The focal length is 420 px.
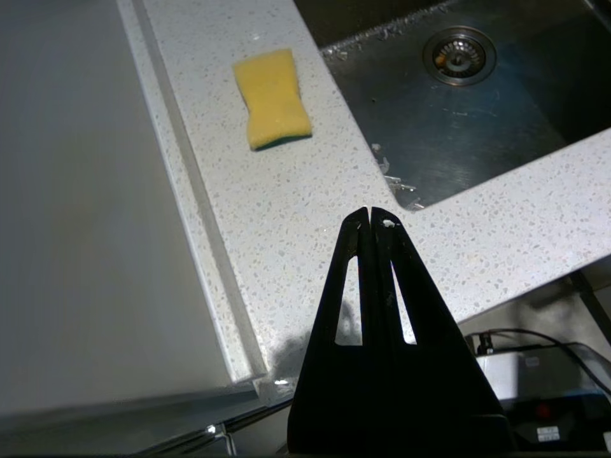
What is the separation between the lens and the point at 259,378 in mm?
331

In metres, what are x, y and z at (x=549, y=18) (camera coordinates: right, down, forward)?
(0.416, -0.360, 0.672)

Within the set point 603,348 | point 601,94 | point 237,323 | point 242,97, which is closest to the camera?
point 237,323

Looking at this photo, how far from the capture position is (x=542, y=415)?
34.26 inches

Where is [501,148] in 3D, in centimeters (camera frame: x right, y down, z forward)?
(30.1, -12.4, 61.3)

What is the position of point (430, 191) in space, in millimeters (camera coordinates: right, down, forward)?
(190, -56, 613)

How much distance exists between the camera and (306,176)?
0.385m

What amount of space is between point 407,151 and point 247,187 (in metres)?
0.337

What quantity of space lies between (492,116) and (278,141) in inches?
16.05

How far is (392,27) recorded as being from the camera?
2.363 ft

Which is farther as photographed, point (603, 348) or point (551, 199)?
point (603, 348)

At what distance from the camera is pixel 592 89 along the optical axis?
2.026 ft

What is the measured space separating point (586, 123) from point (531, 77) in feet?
0.372

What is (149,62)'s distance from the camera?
404 millimetres

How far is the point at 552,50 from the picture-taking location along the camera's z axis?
654 millimetres

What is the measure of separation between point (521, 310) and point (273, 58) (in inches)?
40.39

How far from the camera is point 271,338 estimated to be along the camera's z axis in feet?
1.131

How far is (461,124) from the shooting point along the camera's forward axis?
2.093ft

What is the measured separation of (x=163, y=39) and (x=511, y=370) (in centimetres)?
92.5

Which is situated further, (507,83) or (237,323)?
(507,83)

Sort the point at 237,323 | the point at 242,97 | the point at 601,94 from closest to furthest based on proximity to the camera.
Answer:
the point at 237,323 < the point at 242,97 < the point at 601,94

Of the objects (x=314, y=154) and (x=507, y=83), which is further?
(x=507, y=83)

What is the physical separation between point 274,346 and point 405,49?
0.575 m
